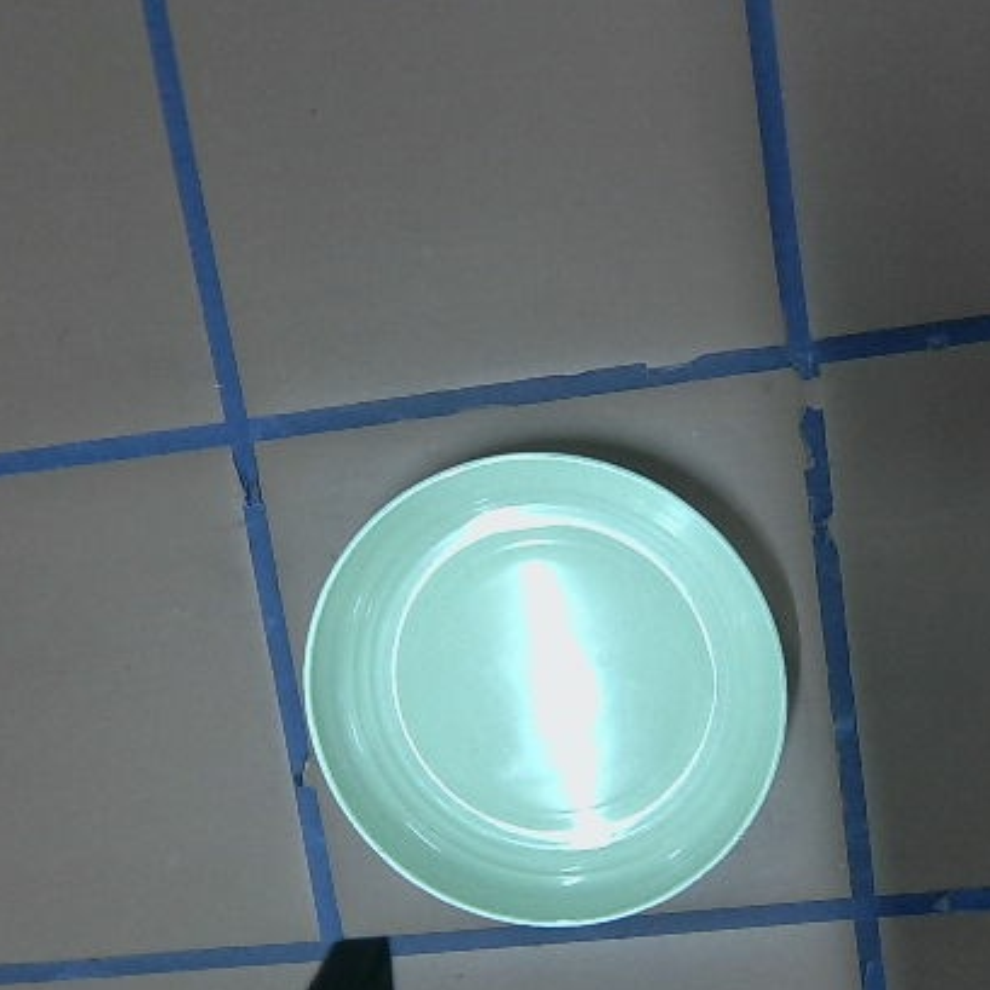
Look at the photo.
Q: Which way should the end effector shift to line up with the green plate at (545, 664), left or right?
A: The green plate at (545, 664)? left.
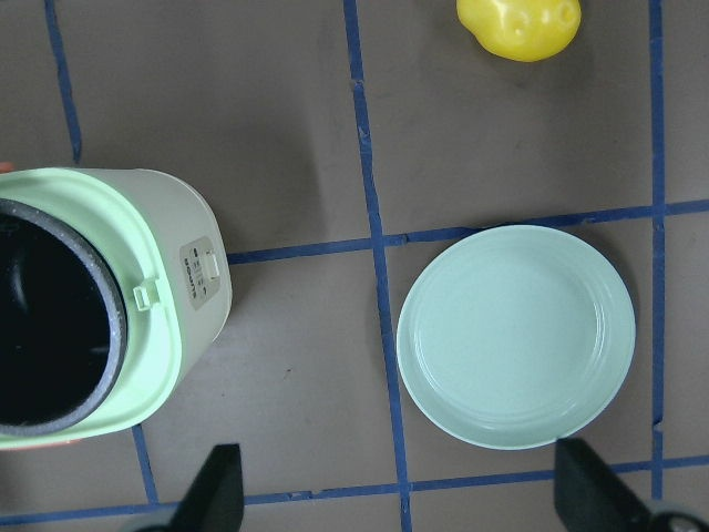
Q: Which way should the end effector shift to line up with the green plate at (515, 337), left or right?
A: The green plate at (515, 337)? right.
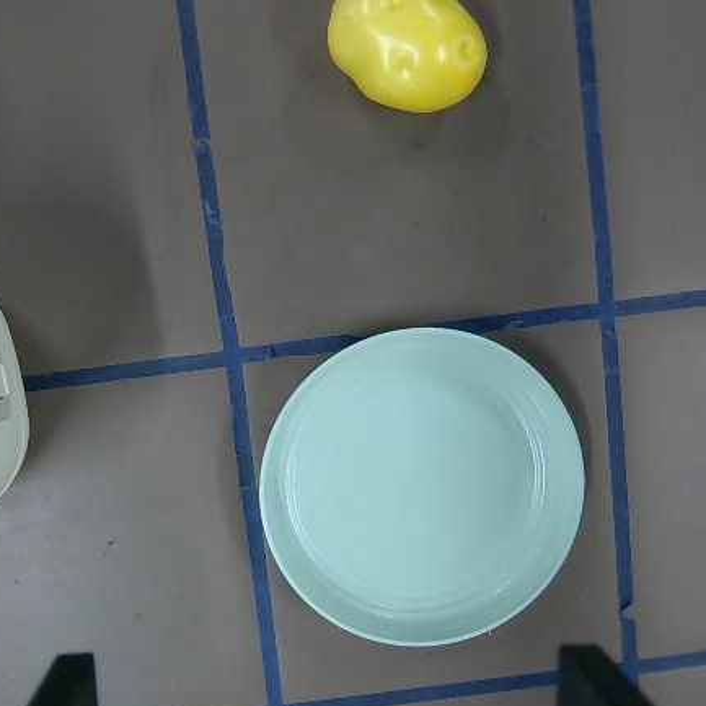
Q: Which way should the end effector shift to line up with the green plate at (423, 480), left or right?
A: The green plate at (423, 480)? right.
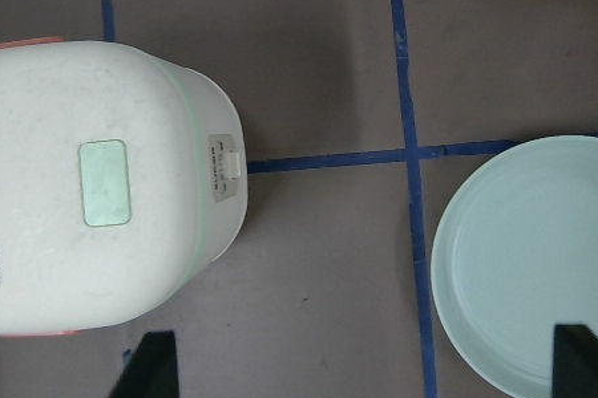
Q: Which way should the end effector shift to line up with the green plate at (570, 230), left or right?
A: The green plate at (570, 230)? right.
